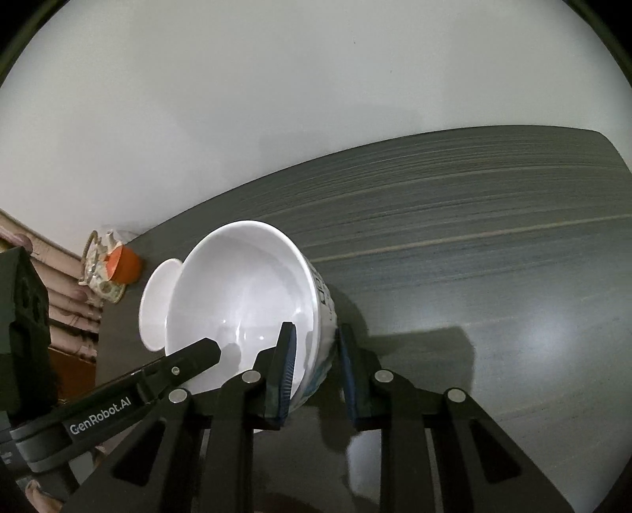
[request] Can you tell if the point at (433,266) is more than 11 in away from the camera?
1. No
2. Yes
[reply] 1
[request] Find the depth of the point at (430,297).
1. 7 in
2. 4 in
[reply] 1
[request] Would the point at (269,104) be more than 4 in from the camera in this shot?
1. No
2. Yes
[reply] 2
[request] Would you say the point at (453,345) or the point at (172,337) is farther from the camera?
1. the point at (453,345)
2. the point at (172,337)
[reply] 1
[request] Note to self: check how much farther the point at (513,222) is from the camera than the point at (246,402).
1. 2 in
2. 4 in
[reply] 2
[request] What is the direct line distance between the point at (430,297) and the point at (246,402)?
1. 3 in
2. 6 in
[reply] 2
